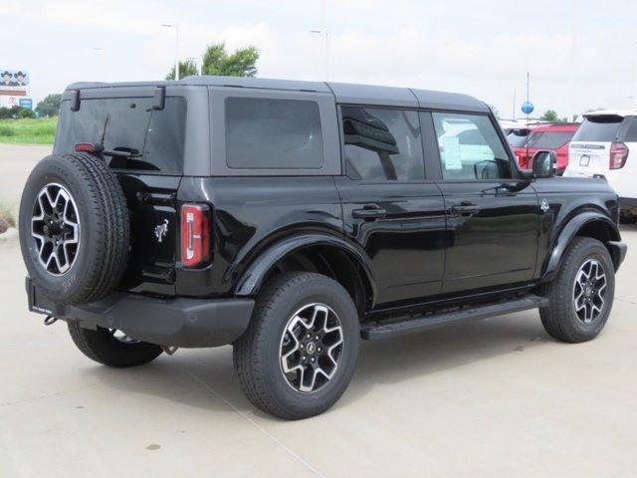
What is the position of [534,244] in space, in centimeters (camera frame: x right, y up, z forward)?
(150, -4, 585)

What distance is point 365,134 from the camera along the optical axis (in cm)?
503

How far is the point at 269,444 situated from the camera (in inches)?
165

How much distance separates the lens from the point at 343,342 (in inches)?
185

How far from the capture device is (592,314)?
6.32 metres

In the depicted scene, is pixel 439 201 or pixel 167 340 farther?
pixel 439 201

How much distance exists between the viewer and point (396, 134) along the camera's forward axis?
17.0 ft

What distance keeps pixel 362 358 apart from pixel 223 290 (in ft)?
6.24

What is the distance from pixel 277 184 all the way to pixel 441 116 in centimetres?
152

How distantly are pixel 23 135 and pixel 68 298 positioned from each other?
55643mm

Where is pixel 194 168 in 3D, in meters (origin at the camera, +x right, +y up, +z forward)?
(-0.62, 0.35, 4.20)

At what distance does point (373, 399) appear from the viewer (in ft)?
16.2

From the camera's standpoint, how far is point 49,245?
14.6 ft

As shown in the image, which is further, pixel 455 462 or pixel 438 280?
pixel 438 280

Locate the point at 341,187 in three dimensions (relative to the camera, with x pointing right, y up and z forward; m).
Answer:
(0.13, 0.29, 4.74)

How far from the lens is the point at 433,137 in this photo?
5.37 m

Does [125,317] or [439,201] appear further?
[439,201]

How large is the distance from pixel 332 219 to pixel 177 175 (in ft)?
2.95

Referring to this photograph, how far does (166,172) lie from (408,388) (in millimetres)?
2007

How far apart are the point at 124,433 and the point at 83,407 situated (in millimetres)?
525

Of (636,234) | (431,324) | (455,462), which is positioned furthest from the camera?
(636,234)

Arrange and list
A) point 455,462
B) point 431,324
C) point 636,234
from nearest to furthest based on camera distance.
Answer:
point 455,462, point 431,324, point 636,234

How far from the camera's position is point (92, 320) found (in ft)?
14.7
